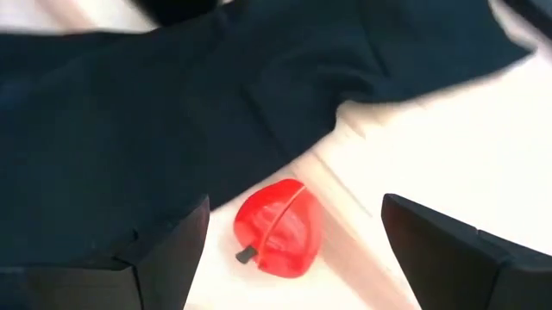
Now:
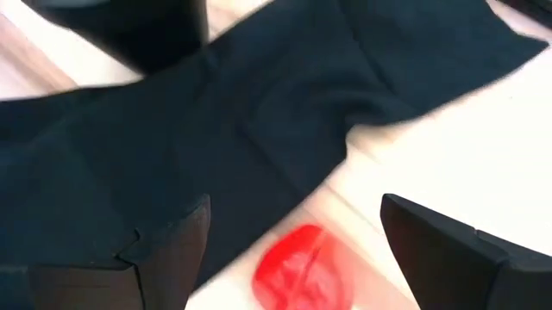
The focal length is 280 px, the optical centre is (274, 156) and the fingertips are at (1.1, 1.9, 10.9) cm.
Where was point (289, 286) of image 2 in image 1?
[266, 226]
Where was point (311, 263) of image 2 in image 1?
[286, 210]
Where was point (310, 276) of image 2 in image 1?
[285, 221]
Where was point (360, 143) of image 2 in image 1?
[348, 117]
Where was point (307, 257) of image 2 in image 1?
[284, 206]
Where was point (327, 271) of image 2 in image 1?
[299, 219]
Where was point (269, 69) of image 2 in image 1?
[276, 38]
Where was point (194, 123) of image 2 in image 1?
[200, 79]
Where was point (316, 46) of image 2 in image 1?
[322, 22]
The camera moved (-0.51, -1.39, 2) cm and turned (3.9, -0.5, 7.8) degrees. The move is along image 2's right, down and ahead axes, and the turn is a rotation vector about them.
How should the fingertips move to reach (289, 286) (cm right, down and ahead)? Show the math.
In image 1: (266, 226)
Lens distortion: small
Without the rotation = (266, 226) rotated by (-3.9, 0.5, -7.8) degrees = (279, 247)
Disparity in y = 247 - 286 = -39 px
Pixels from centre = 247 - 156 = 91 px
Depth = (focal length * move down - pixels from centre * move ahead) / disparity = (280 * (-1.39) - 91 * 2) / (-39) = (-389.2 - 182) / (-39) = -571.2 / (-39) = 14.6 cm
Right of the camera = (x - centre x) * depth / focal length = (289 - 274) * 14.6 / 280 = 0.8 cm
Down from the camera = (y - centre y) * depth / focal length = (286 - 156) * 14.6 / 280 = 6.8 cm
Offset = (right, down, depth) - fingertips = (0.8, 6.8, 14.6) - (1.1, 1.9, 10.9) = (-0.3, 4.9, 3.7) cm
If I closed now, would that point be between the fingertips? no
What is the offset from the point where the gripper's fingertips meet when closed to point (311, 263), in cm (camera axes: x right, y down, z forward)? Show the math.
In image 1: (286, 210)
Lens distortion: small
Without the rotation = (286, 210) rotated by (-3.9, 0.5, -7.8) degrees = (297, 228)
Disparity in y = 228 - 263 = -35 px
Pixels from centre = 228 - 156 = 72 px
Depth = (focal length * move down - pixels from centre * move ahead) / disparity = (280 * (-1.39) - 72 * 2) / (-35) = (-389.2 - 144) / (-35) = -533.2 / (-35) = 15.2 cm
Right of the camera = (x - centre x) * depth / focal length = (311 - 274) * 15.2 / 280 = 2.0 cm
Down from the camera = (y - centre y) * depth / focal length = (263 - 156) * 15.2 / 280 = 5.8 cm
Offset = (right, down, depth) - fingertips = (2.0, 5.8, 15.2) - (1.1, 1.9, 10.9) = (0.9, 3.9, 4.3) cm
If I closed now, would that point be between the fingertips? no
